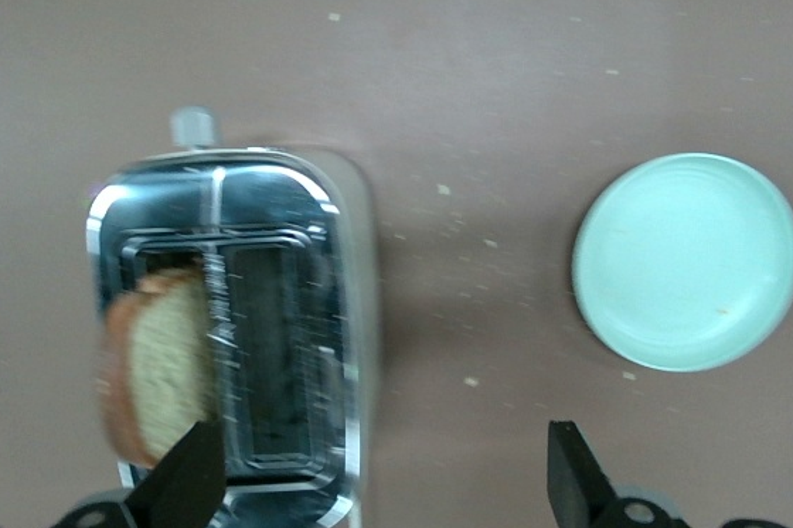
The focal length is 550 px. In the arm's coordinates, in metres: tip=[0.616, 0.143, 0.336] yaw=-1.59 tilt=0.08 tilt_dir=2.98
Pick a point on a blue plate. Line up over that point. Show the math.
Blue plate: at (687, 262)
Going straight down, the gripper lands at: (415, 231)
Offset right in the image: about 0.250 m
Offset up in the image: about -0.032 m
Image right, in the arm's axes = (cos(yaw), sin(yaw)) = (cos(-1.59), sin(-1.59)) = (-0.019, -1.000)
Image up, in the arm's axes = (-sin(yaw), cos(yaw)) = (1.000, -0.019)
Move = offset right * image right + offset up * image up = 0.250 * (-0.019, -1.000) + (-0.032) * (1.000, -0.019) = (-0.037, -0.249) m
Goal = tip + move = (0.616, 0.143) + (-0.037, -0.249) = (0.579, -0.106) m
Length of the move = sqrt((-0.037)^2 + (-0.249)^2) = 0.252 m
Lined up to begin with (within 0.02 m)? 0.252 >= 0.02, so no
